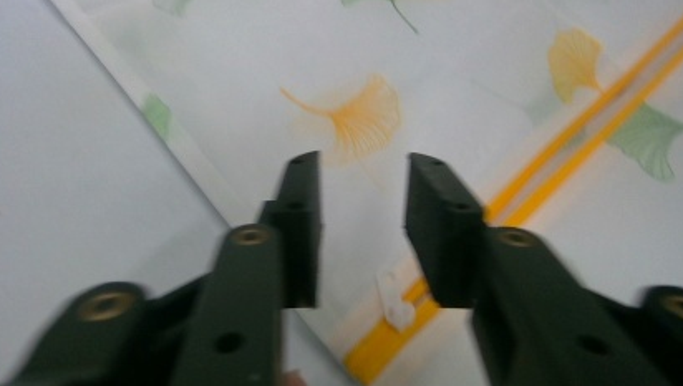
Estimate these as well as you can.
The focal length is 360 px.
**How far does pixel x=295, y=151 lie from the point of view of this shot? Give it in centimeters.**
around 16.4 cm

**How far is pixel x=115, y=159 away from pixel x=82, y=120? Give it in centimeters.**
around 3.1 cm

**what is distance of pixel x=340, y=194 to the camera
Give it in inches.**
around 6.1 in

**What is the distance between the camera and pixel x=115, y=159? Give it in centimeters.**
around 15.9 cm

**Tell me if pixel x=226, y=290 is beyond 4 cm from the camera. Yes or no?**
yes

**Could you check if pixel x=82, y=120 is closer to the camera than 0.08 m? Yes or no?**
no

